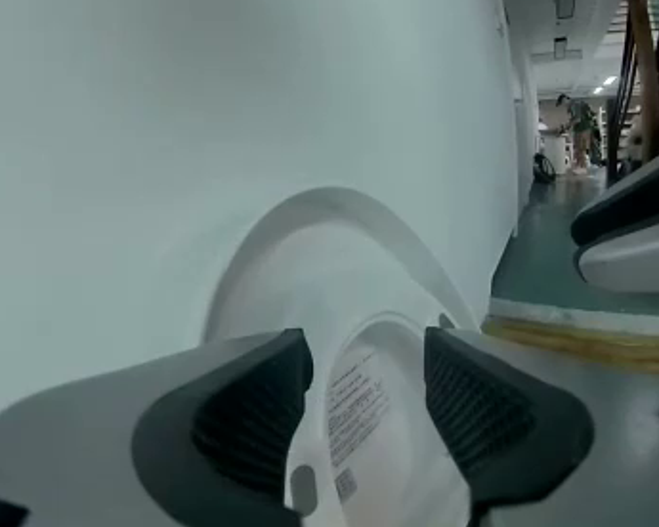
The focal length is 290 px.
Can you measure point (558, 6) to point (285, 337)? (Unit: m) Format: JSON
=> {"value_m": 3.807}
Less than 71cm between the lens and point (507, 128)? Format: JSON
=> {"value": false}
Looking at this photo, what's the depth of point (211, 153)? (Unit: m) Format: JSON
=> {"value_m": 0.224}
